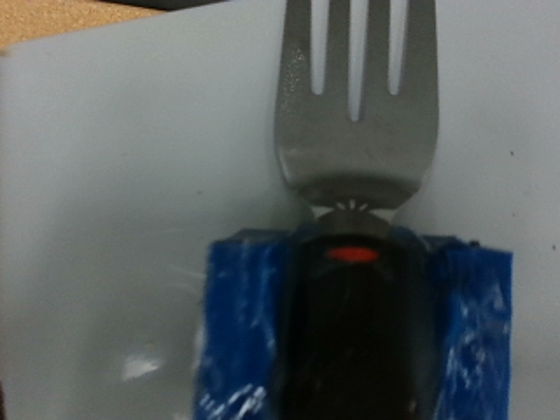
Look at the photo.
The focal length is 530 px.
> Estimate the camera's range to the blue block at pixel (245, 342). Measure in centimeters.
The blue block at pixel (245, 342) sits about 8.2 centimeters away.
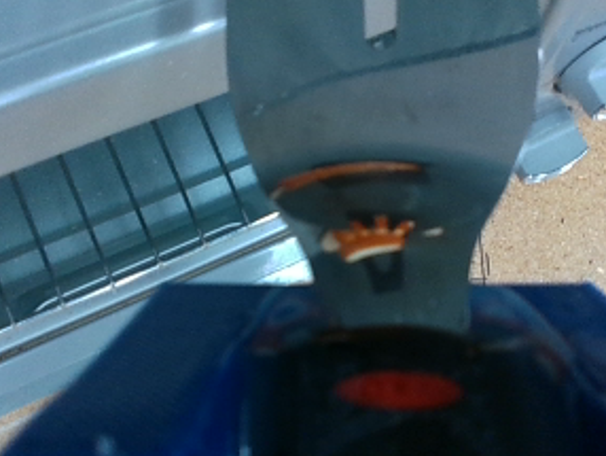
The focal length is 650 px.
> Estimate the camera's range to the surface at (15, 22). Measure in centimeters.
The surface at (15, 22) sits about 14.0 centimeters away.
